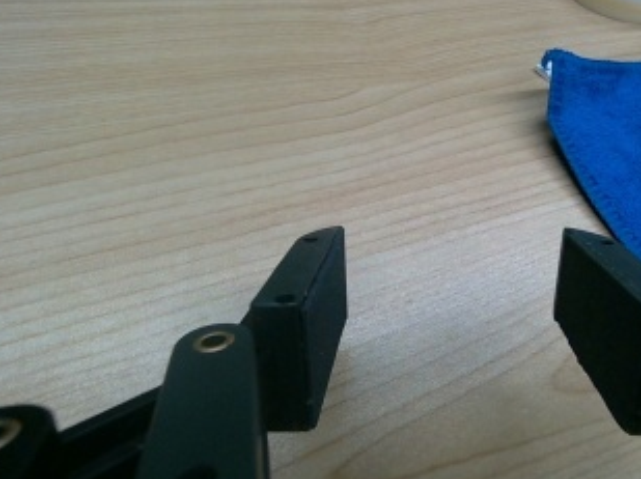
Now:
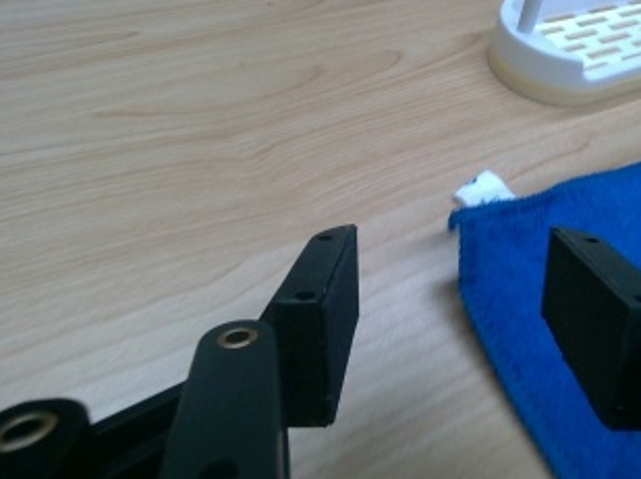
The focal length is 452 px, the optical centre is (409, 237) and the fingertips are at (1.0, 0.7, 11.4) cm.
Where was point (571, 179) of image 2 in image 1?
[638, 62]
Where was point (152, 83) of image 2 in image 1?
out of view
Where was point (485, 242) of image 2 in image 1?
[568, 89]
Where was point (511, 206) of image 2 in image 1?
[590, 64]
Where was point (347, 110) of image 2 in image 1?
[441, 3]
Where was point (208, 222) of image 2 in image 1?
[331, 61]
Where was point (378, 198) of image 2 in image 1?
[471, 62]
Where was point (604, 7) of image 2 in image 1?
out of view
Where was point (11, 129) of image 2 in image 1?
out of view
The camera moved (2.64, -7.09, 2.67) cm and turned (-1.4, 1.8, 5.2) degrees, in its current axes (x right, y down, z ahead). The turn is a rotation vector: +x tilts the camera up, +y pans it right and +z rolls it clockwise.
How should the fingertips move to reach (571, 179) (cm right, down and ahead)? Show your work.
Match in image 1: (638, 62)
Lens distortion: small
Without the rotation = (638, 62) rotated by (1.4, -1.8, -5.2) degrees = (606, 32)
Shift in y = 32 - 179 = -147 px
Pixels from centre = 32 - 237 = -205 px
Depth = (focal length * move down - pixels from centre * move ahead) / shift = (452 * (-7.09) - (-205) * 2.67) / (-147) = (-3204.68 - (-547.35)) / (-147) = -2657.33 / (-147) = 18.1 cm
Right of the camera = (x - centre x) * depth / focal length = (571 - 409) * 18.1 / 452 = 6.5 cm
Down from the camera = (y - centre y) * depth / focal length = (179 - 237) * 18.1 / 452 = -2.3 cm
From the fingertips = (right, down, depth) - fingertips = (6.5, -2.3, 18.1) - (1.0, 0.7, 11.4) = (5.5, -3.0, 6.7) cm
Would closing now pinch that exact spot? no
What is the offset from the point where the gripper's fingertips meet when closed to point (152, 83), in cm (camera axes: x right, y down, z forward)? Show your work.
Match in image 1: out of view, so can't triangulate
Depth ≈ 20.4 cm
Right of the camera = (x - centre x) * depth / focal length = (152 - 409) * 20.4 / 452 = -11.6 cm
Down from the camera = (y - centre y) * depth / focal length = (83 - 237) * 20.4 / 452 = -7.0 cm
From the fingertips = (right, down, depth) - fingertips = (-11.6, -7.0, 20.4) - (1.0, 0.7, 11.4) = (-12.6, -7.7, 9.0) cm
Would closing now pinch that exact spot? no
